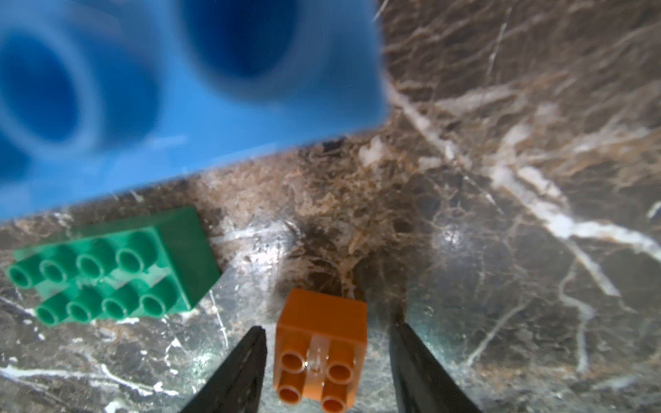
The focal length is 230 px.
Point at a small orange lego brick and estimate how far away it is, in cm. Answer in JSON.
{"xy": [322, 323], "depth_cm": 8.2}
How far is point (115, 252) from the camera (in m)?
0.079
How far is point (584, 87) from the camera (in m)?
0.063
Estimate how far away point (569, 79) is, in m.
0.063
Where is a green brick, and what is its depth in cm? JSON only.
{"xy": [134, 267], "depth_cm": 7.6}
